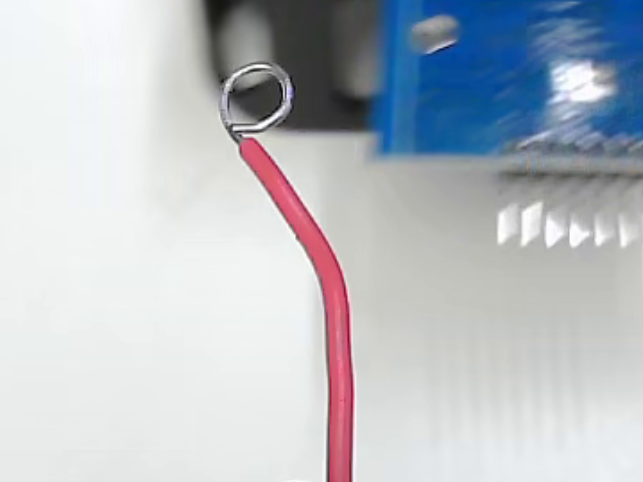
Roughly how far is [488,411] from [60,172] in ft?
0.474

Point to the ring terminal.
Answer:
(258, 99)

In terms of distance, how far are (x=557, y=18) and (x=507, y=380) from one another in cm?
10.0

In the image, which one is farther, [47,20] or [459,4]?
[47,20]

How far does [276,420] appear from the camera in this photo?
321 millimetres

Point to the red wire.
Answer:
[339, 327]

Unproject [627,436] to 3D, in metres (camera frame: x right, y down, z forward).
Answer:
(0.079, 0.051, 0.311)

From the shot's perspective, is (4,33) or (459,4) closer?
(459,4)

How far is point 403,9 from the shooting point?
10.72 inches

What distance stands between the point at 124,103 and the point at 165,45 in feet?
0.077

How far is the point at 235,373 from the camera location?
328 mm

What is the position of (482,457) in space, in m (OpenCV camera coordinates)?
(0.041, 0.056, 0.312)

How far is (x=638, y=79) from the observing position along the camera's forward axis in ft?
0.864

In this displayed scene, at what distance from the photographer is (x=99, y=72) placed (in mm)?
376

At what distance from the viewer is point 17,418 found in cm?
32.7

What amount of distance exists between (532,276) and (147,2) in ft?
0.502

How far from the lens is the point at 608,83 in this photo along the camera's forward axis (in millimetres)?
263

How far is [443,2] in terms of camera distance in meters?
0.274
